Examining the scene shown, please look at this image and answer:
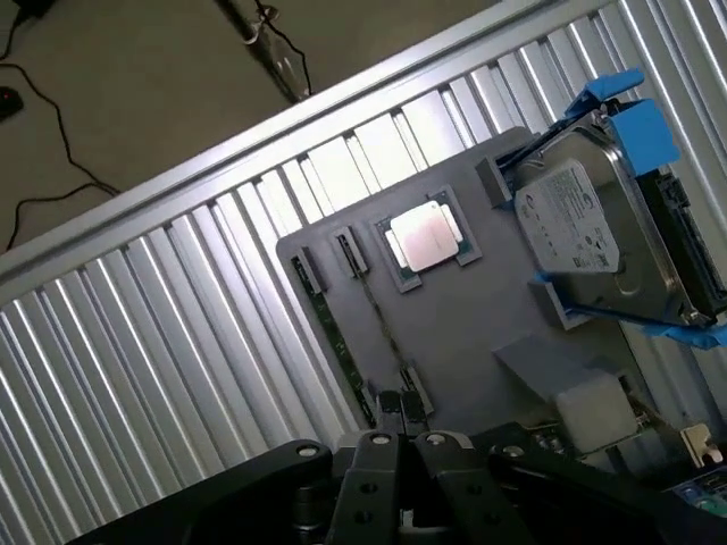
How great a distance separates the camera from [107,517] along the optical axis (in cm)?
36.2

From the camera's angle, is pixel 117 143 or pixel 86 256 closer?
pixel 86 256

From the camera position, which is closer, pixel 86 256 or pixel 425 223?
pixel 425 223

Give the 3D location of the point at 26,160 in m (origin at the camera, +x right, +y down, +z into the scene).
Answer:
(-0.932, -0.325, 1.226)

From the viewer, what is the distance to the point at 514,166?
0.293 metres

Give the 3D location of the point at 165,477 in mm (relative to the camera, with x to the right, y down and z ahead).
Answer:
(-159, 161, 356)

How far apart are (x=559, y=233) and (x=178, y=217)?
0.903ft

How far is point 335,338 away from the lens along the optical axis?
0.324 m

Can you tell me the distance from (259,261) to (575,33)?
0.292 m

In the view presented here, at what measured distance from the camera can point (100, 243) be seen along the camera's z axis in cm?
35.4

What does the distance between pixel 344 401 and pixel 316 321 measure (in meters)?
0.065

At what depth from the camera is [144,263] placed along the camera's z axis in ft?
1.157

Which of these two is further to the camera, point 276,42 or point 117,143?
point 117,143

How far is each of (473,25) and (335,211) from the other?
17.1 centimetres

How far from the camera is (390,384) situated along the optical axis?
1.102ft

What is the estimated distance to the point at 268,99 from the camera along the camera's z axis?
1159 millimetres

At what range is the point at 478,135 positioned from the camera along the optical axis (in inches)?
13.09
